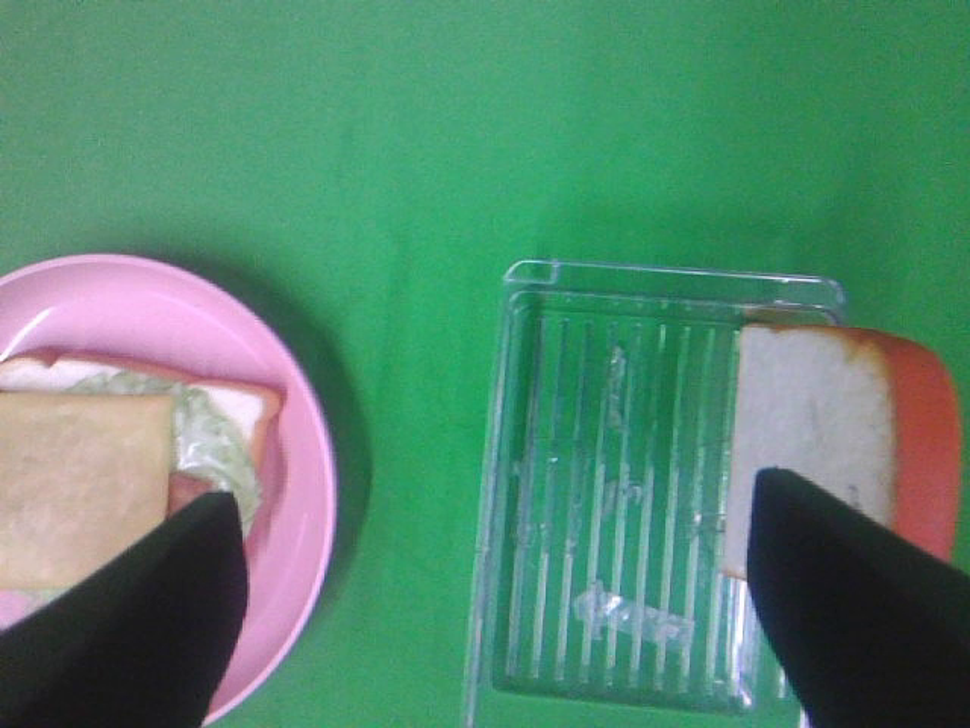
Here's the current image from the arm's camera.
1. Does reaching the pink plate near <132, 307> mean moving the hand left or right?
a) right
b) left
b
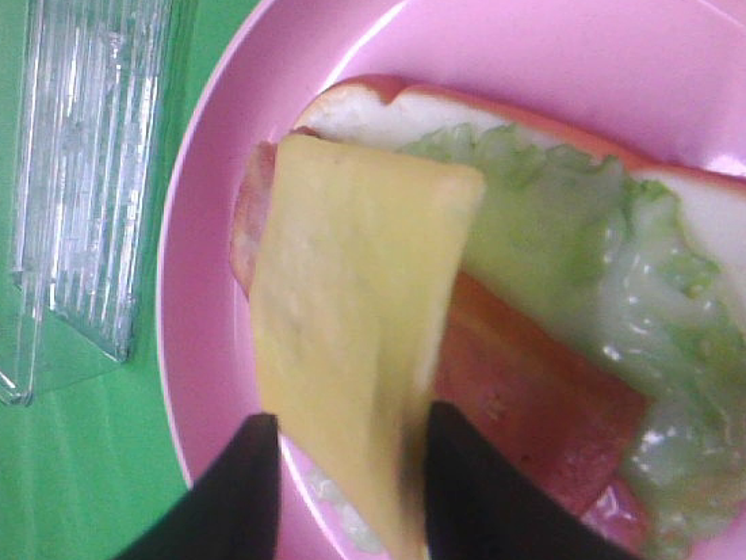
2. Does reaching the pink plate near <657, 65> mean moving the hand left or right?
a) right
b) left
a
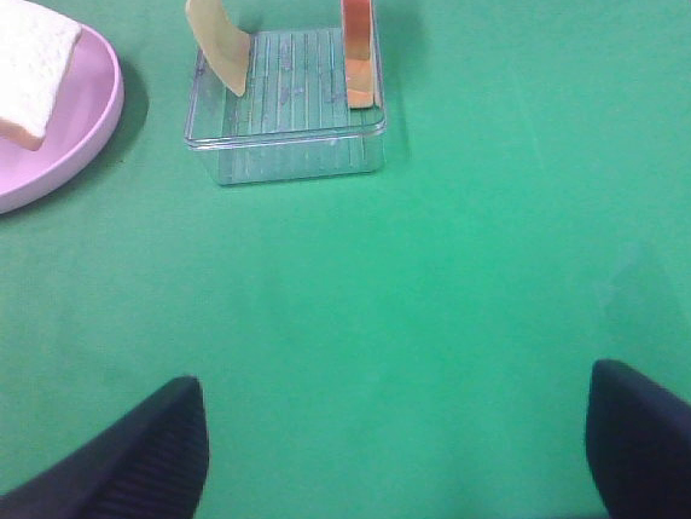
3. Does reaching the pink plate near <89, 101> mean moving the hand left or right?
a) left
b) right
a
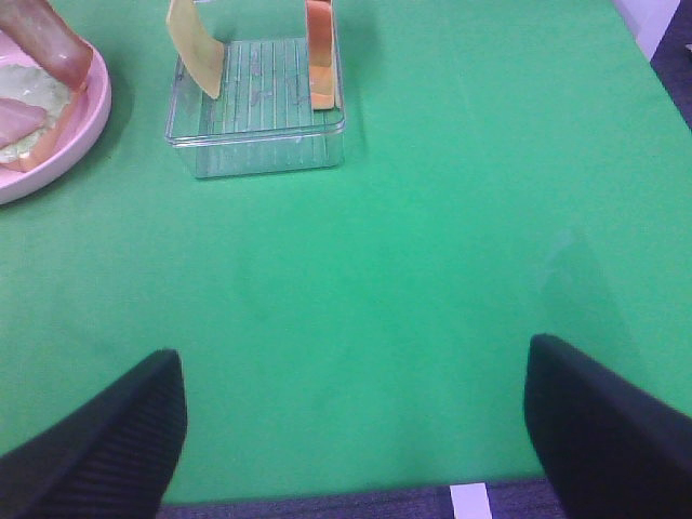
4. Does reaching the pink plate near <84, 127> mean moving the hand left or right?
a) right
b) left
b
